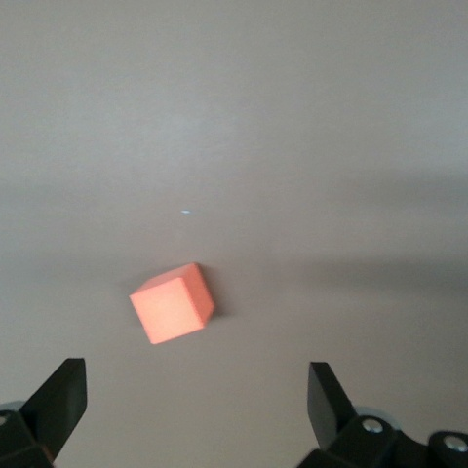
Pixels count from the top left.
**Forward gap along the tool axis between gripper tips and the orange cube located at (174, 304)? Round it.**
~8 in

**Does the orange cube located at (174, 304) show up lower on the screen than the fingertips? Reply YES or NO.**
NO

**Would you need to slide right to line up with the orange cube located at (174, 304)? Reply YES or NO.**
NO

